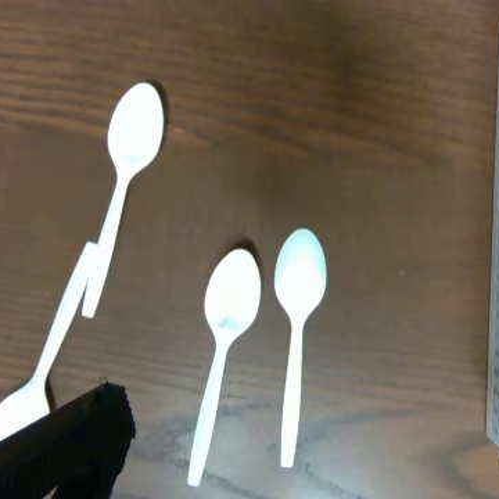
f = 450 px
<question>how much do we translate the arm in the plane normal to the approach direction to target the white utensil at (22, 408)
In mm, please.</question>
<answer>left 198 millimetres; down 161 millimetres</answer>
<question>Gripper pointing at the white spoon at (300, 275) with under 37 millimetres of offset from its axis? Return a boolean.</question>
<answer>false</answer>
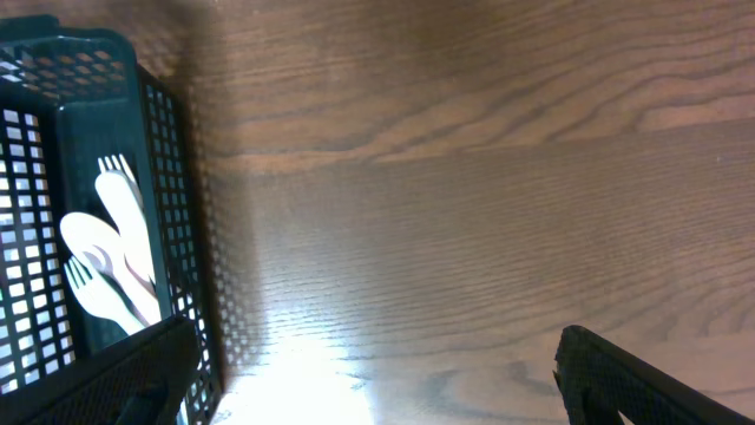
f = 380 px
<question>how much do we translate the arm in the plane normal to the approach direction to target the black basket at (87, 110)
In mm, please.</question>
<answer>left 232 millimetres; up 18 millimetres</answer>
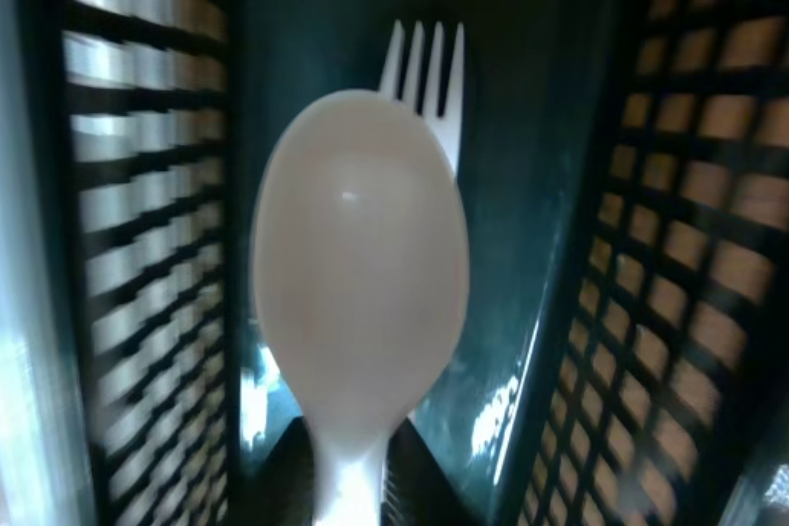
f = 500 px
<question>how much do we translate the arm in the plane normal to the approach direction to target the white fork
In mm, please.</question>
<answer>right 26 millimetres; up 52 millimetres</answer>
